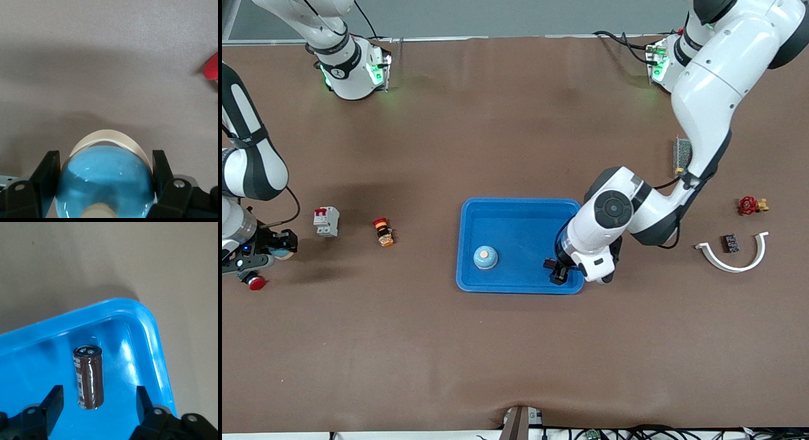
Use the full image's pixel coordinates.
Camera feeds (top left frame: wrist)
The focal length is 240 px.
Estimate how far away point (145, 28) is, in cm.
20.3
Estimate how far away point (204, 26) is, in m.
0.205
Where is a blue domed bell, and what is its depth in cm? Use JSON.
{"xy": [101, 193], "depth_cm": 12.2}
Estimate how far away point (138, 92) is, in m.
0.209
